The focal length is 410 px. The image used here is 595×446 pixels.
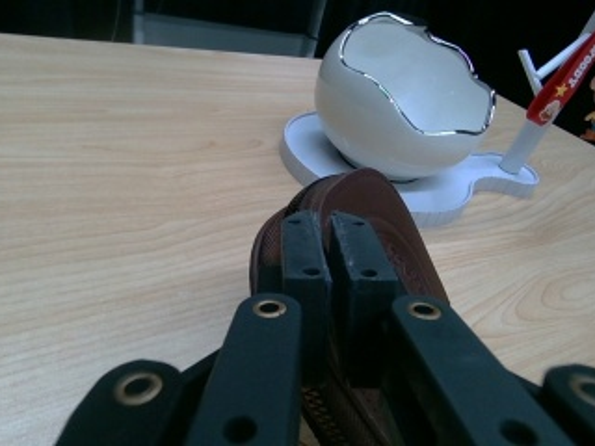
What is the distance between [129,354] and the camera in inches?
6.78

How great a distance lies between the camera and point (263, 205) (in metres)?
0.280

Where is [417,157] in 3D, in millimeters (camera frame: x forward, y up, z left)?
(285, 46, -83)

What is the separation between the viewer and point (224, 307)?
0.204 m

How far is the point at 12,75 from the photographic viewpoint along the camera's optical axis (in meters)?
0.338

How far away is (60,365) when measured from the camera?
0.161m

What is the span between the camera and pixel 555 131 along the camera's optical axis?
1.972 ft

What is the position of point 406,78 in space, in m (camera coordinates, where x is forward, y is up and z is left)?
(0.350, 0.124, -0.093)

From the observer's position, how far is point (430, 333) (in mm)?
65

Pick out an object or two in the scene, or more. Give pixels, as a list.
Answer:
- pouch (376,199)
- white egg-shaped bowl (400,91)

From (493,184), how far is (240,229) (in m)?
0.256

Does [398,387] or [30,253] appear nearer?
[398,387]

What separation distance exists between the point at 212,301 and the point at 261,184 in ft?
0.388

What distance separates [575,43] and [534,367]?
25.6cm

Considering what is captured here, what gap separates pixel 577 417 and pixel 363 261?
0.042 meters

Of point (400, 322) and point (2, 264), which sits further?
point (2, 264)

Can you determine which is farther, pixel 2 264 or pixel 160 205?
pixel 160 205

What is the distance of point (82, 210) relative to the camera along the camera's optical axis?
0.231m
